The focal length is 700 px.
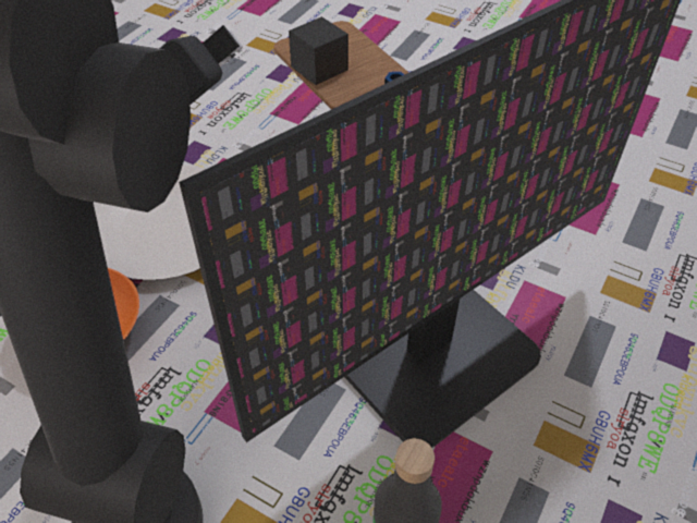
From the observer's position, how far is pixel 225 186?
17.64 inches

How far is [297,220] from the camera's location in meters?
0.517

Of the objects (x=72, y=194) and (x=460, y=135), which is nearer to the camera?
(x=72, y=194)

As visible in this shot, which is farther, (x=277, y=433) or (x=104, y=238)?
(x=104, y=238)

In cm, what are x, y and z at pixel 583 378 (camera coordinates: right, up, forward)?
(29.0, -14.5, 86.3)

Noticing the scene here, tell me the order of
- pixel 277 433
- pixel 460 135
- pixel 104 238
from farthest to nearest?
1. pixel 104 238
2. pixel 277 433
3. pixel 460 135

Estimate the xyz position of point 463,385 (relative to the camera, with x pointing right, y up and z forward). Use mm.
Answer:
(139, -150, 846)

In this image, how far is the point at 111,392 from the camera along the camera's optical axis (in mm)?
539

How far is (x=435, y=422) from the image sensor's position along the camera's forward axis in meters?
0.814

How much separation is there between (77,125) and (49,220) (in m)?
0.074

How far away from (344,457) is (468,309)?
0.259 m

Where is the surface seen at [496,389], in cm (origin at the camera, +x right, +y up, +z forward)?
(17.8, -15.4, 84.2)

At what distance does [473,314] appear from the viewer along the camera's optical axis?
3.005 feet

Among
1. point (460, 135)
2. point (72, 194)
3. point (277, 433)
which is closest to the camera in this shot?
point (72, 194)

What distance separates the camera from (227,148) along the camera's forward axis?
3.779 ft

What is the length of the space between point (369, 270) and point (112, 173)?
0.943 ft

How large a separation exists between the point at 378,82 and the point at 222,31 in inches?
14.40

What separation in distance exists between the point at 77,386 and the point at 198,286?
17.78 inches

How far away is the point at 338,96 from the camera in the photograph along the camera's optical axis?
35.16 inches

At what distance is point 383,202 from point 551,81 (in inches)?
7.80

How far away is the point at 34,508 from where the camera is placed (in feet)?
2.006

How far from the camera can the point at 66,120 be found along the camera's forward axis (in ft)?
1.262
